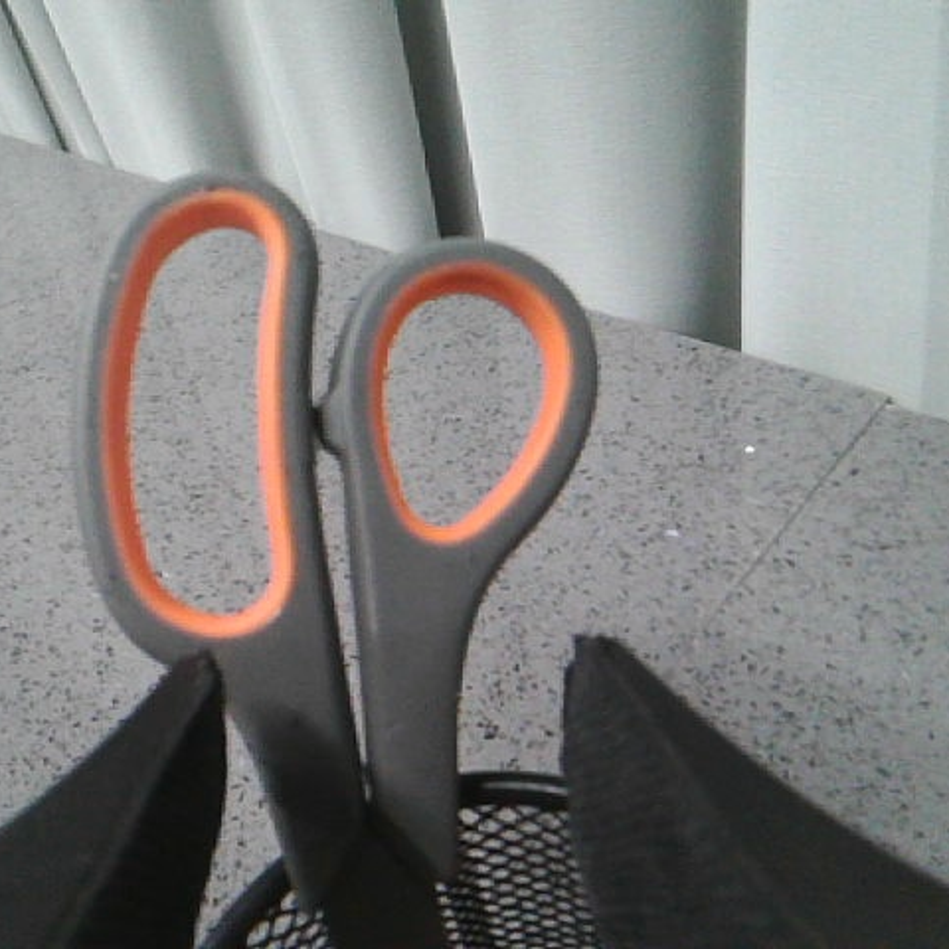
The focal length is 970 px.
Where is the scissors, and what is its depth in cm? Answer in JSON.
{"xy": [374, 829], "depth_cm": 13.2}
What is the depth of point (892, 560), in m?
0.284
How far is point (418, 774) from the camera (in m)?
0.133
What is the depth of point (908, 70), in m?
0.270
